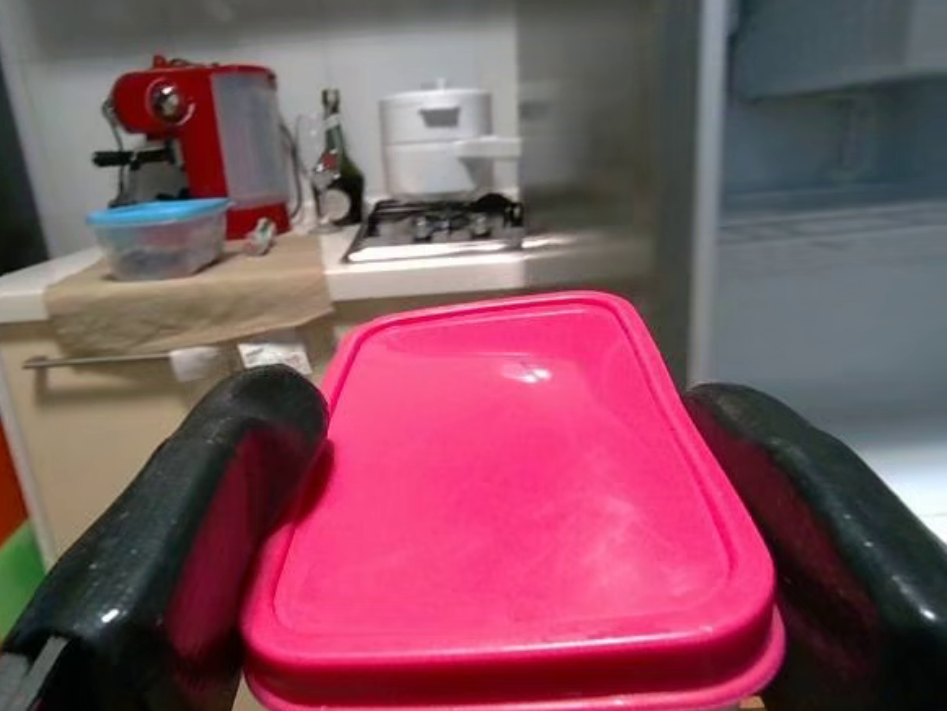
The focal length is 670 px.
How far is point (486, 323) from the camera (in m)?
0.134
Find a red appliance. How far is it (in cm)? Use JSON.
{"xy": [214, 108], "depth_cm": 100.0}
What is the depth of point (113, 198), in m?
1.234
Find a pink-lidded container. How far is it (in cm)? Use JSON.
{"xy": [517, 555], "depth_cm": 7.6}
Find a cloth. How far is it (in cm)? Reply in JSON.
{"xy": [242, 295], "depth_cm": 77.3}
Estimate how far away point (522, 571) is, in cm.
7.3
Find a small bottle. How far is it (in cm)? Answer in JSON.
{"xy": [339, 185], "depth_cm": 112.8}
